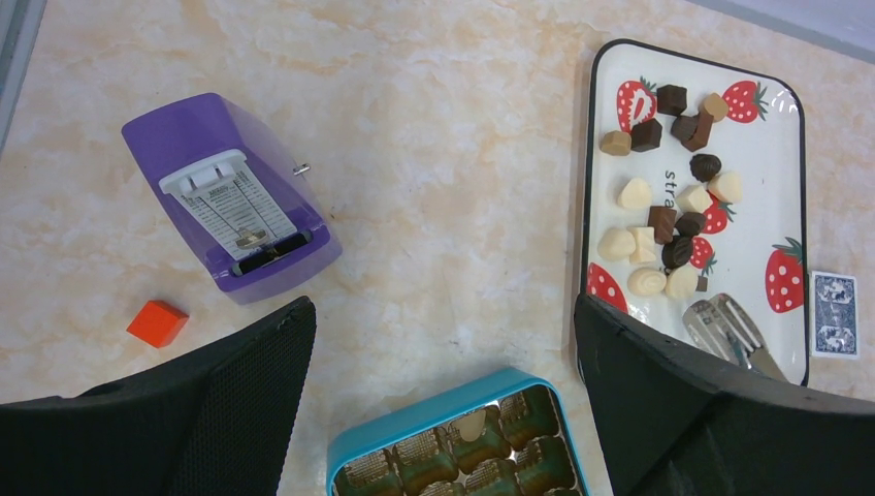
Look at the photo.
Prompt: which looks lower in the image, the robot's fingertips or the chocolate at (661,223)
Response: the robot's fingertips

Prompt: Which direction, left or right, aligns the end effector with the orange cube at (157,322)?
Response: left

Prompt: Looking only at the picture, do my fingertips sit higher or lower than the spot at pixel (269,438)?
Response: higher

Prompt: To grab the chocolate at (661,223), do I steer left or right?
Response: right

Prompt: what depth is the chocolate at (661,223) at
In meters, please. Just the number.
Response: 0.430

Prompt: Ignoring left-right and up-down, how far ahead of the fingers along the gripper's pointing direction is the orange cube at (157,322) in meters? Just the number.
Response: 0.079

